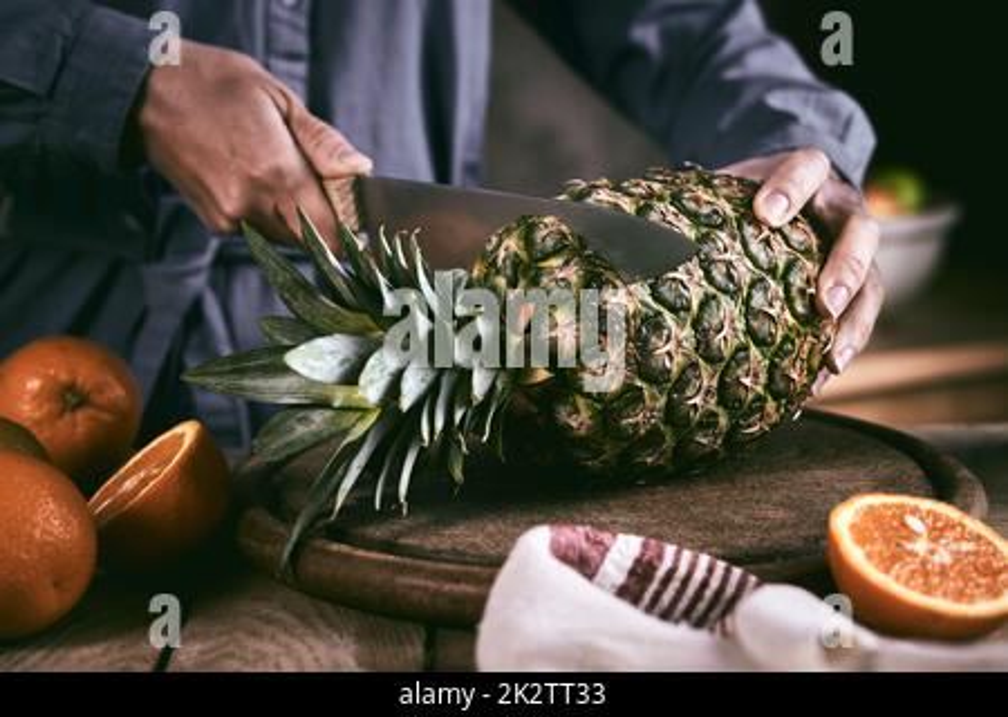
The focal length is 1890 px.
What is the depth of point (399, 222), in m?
0.940
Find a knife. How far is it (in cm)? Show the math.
Position in the image: (496, 209)
Edge pixels: (330, 200), (693, 249)
Size in the image = sqrt((693 - 330)^2 + (249 - 200)^2) = 366 px
Actual size: about 17.8 cm
Distance = focal length * actual size / size in the image = 1890 * 17.8 / 366 = 91.9 cm
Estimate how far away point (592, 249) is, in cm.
87.6
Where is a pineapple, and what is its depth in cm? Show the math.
Position in the image: (639, 424)
Edge pixels: (187, 379), (814, 308)
Size in the image = sqrt((814 - 187)^2 + (379 - 308)^2) = 631 px
Actual size: about 29.3 cm
Distance = focal length * actual size / size in the image = 1890 * 29.3 / 631 = 87.8 cm
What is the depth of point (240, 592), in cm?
84.6
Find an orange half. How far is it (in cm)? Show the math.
Position in the image: (164, 498)
Edge pixels: (108, 556), (216, 444)
Size in the image = sqrt((216 - 108)^2 + (556 - 444)^2) = 156 px
Actual size: about 7.0 cm
Distance = focal length * actual size / size in the image = 1890 * 7.0 / 156 = 84.8 cm
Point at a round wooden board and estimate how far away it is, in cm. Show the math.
Position in the image: (682, 514)
Edge pixels: (252, 554), (977, 480)
Size in the image = sqrt((977 - 252)^2 + (554 - 480)^2) = 729 px
Actual size: about 33.5 cm
Distance = focal length * actual size / size in the image = 1890 * 33.5 / 729 = 86.9 cm
